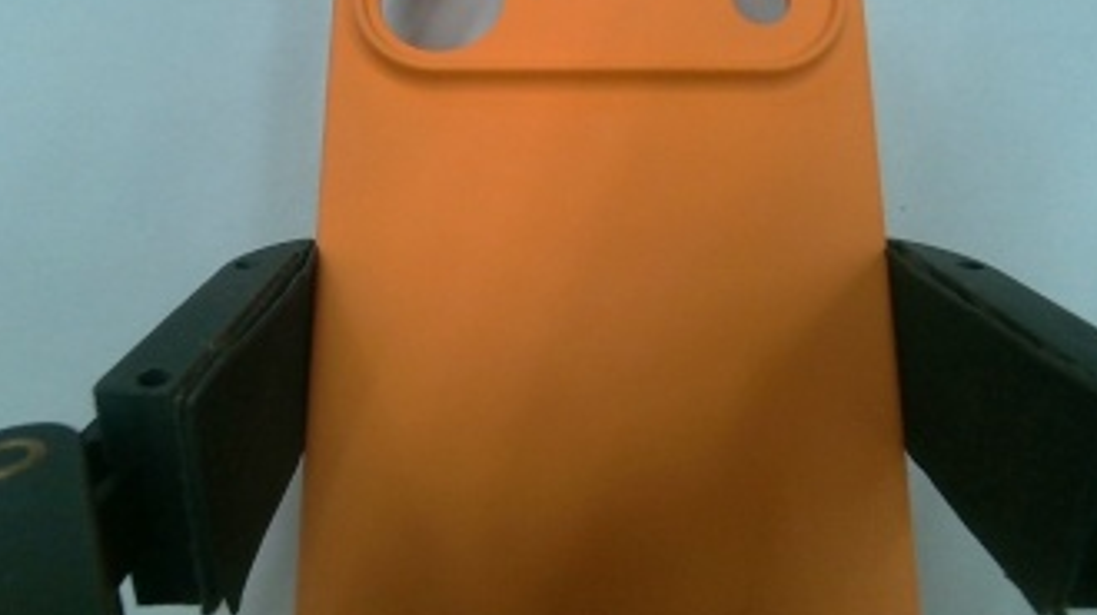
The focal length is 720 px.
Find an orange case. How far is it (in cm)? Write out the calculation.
Location: (609, 467)
Endpoints: (320, 239), (882, 239)
Size in pixels = 882 - 320 = 562 px
Physical size: about 6.8 cm
Distance from the camera = focal length * physical size / size in pixels = 720 * 6.8 / 562 = 8.7 cm
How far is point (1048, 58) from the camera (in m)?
0.125
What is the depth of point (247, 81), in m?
0.126
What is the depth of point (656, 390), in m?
0.082
